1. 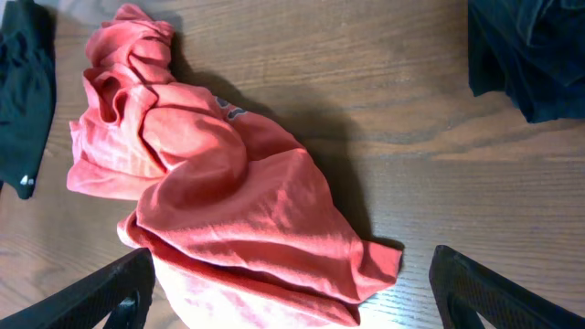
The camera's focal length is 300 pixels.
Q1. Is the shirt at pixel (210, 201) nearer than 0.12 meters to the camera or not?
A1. no

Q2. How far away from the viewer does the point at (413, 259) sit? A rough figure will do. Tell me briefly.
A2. About 0.25 meters.

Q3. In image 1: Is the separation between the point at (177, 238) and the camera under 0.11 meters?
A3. no

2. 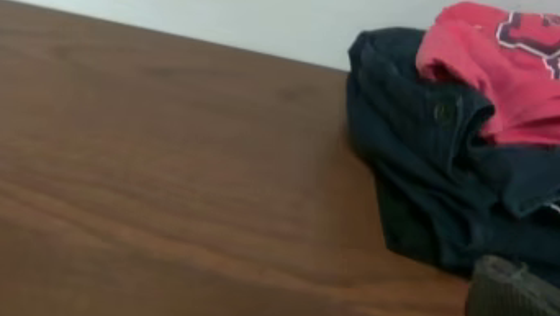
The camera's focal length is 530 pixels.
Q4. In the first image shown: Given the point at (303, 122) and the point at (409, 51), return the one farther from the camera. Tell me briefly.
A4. I think the point at (303, 122).

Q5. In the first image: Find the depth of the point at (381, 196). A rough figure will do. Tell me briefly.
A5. Its depth is about 0.27 meters.

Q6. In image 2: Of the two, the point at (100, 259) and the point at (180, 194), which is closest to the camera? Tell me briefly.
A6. I'd say the point at (100, 259).

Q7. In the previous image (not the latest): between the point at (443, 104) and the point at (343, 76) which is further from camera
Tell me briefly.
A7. The point at (343, 76) sits farther back.

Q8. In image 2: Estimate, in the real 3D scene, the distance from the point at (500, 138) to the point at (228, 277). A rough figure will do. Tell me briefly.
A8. I'd say 0.19 meters.

